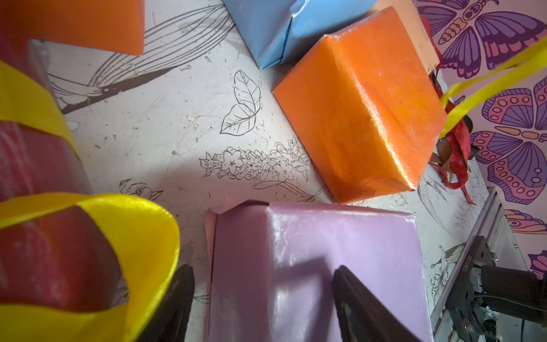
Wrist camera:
Which object has the greater depth, the spot at (425, 212) or the spot at (138, 177)? the spot at (425, 212)
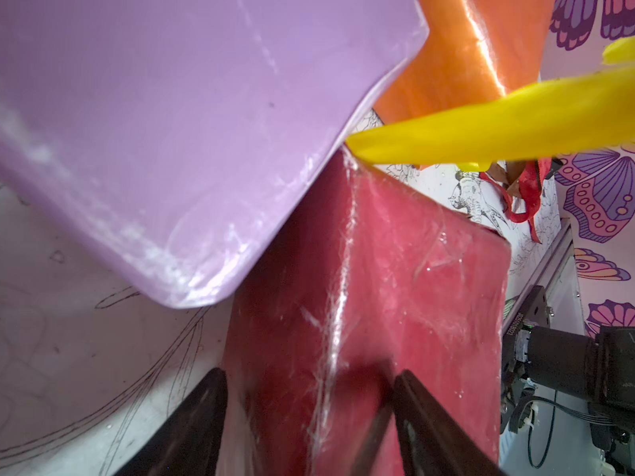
Which object has the greater depth, the spot at (279, 164) or the spot at (584, 369)? the spot at (584, 369)
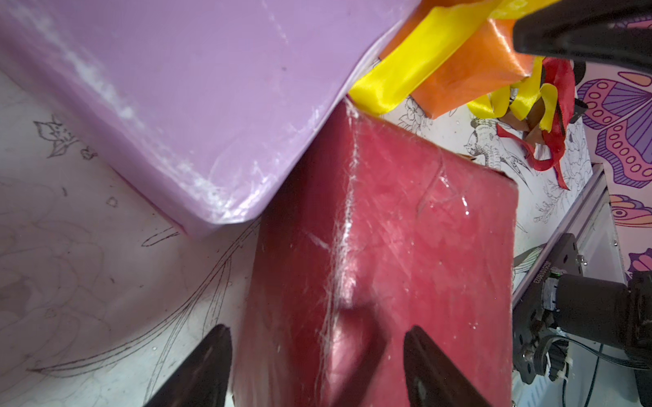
Which object has the greater depth, the spot at (93, 204) or the spot at (527, 179)? the spot at (527, 179)
